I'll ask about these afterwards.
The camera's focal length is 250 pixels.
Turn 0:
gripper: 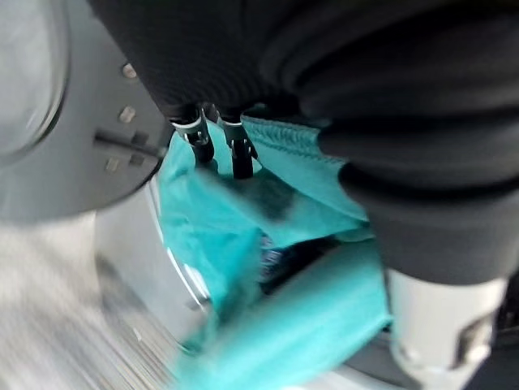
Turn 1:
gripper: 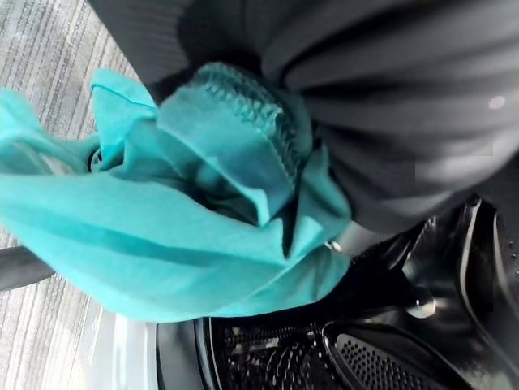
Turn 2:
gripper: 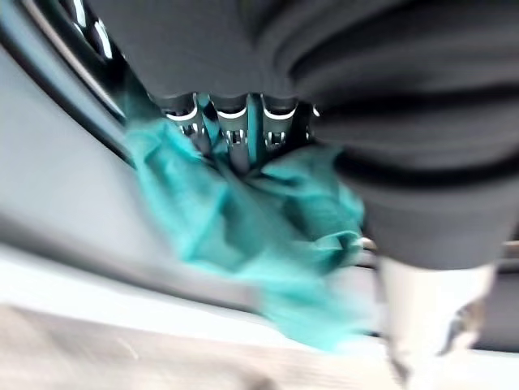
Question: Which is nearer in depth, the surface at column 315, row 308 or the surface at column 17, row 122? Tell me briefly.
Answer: The surface at column 17, row 122, I think.

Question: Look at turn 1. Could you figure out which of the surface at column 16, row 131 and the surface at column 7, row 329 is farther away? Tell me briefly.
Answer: Probably the surface at column 7, row 329.

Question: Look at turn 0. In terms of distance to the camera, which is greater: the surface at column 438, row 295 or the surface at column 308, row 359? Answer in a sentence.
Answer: The surface at column 308, row 359 is farther.

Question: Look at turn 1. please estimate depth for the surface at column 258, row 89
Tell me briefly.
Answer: Around 0.069 metres.

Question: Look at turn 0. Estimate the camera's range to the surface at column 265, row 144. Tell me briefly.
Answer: Around 0.106 metres.

